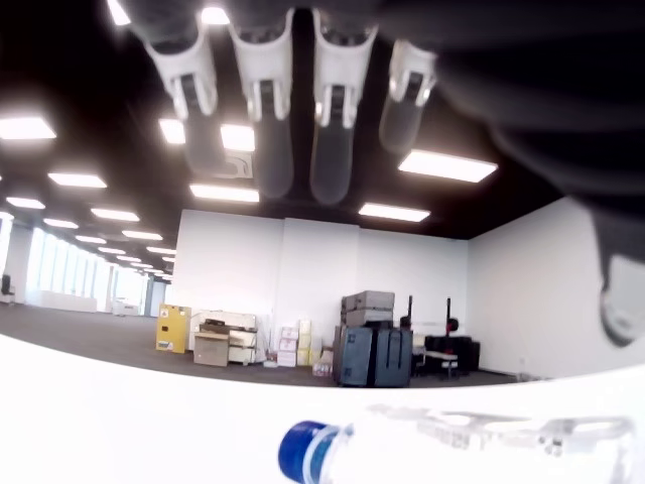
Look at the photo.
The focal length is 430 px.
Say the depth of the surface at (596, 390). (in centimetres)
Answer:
57.0cm
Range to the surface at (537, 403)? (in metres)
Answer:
0.541m
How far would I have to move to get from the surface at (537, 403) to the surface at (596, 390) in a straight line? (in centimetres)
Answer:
15.6cm
